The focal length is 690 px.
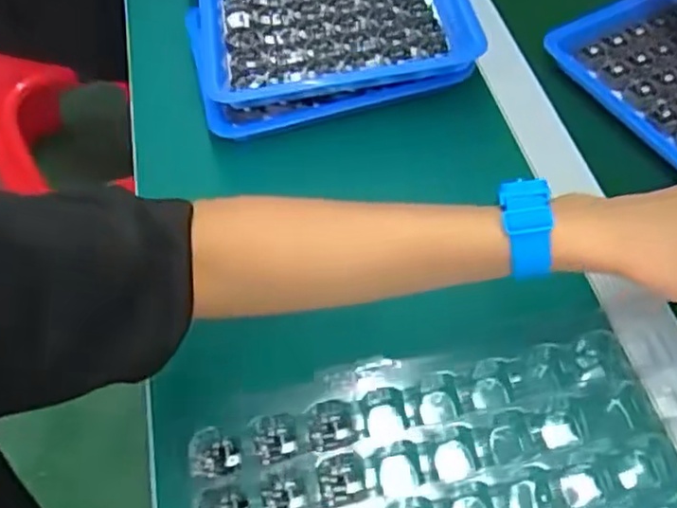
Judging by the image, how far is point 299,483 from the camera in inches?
15.68

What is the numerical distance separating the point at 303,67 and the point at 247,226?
21.4 cm

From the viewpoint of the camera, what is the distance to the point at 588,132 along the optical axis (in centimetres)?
65.5

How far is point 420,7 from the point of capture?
0.552 meters

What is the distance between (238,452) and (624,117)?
387mm

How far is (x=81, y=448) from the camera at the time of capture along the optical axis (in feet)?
3.709

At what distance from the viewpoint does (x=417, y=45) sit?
1.755ft

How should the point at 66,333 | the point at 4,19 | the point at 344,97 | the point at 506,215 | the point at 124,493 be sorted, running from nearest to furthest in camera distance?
the point at 66,333
the point at 506,215
the point at 344,97
the point at 4,19
the point at 124,493

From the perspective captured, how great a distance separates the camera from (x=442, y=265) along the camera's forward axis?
36.3 centimetres

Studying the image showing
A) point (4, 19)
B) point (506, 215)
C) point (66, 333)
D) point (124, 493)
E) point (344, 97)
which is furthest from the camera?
point (124, 493)

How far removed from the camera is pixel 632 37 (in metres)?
0.575

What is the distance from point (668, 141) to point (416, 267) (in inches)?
10.93

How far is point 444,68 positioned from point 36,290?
345 millimetres

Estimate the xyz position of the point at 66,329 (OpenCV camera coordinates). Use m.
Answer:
(-0.111, 0.030, 0.290)

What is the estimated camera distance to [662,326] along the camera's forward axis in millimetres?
405

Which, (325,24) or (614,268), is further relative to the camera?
(325,24)

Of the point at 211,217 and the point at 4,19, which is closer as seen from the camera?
the point at 211,217

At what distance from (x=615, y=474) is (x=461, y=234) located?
16.6cm

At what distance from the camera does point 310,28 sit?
555 millimetres

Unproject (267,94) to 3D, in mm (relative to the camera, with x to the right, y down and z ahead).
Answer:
(-52, -119, 508)

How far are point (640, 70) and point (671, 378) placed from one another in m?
0.278

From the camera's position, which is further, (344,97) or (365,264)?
(344,97)

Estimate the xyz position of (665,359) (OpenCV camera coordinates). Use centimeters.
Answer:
(19.8, 6.3, 40.8)
